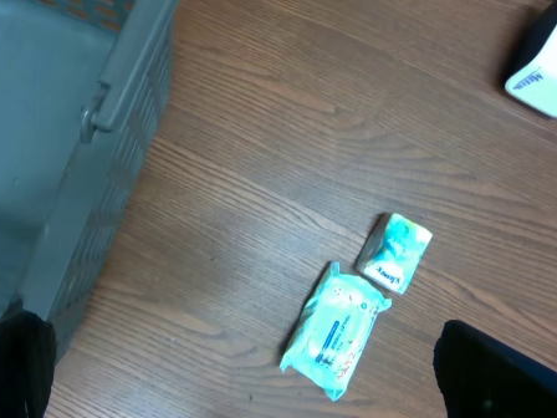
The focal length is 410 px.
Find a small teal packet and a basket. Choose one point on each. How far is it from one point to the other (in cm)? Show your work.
Small teal packet: at (346, 304), depth ≈ 42.8 cm
Basket: at (6, 62), depth ≈ 42.3 cm
Difference in the image plane ≈ 44.1 cm
Depth difference = 42.8 − 42.3 = 0.5 cm
Distance = √(difference in the image plane² + depth difference²) = √(44.1² + 0.5²) = 44.1 cm
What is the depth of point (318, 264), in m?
0.450
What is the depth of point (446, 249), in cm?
46.3
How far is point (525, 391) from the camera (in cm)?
6.7
